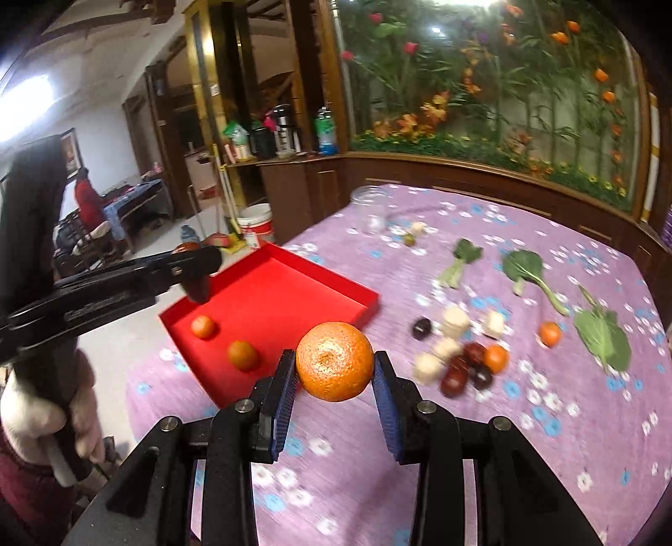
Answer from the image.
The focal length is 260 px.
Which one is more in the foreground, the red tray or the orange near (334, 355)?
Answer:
the orange
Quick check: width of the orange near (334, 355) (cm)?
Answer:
3.4 centimeters
